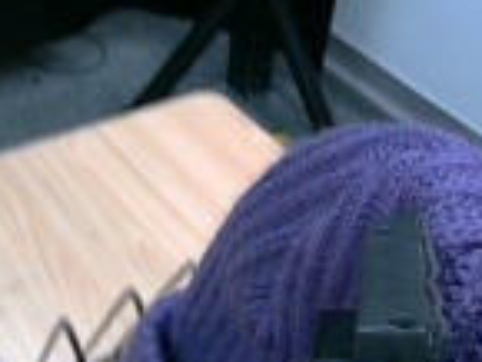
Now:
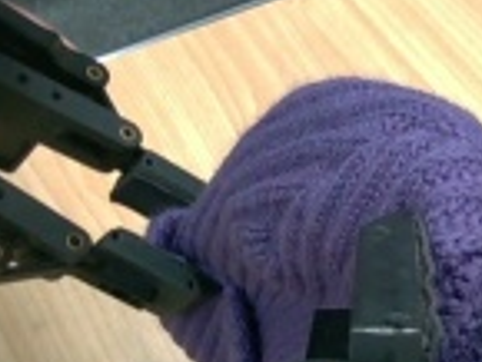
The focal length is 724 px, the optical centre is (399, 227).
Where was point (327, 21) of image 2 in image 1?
[92, 159]
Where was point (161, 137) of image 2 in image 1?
out of view
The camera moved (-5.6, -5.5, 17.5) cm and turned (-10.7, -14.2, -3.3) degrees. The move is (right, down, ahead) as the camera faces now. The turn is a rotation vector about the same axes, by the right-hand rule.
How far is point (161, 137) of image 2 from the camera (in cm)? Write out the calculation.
Same point in image 1: out of view, so can't triangulate
Depth by eye ≈ 42.7 cm
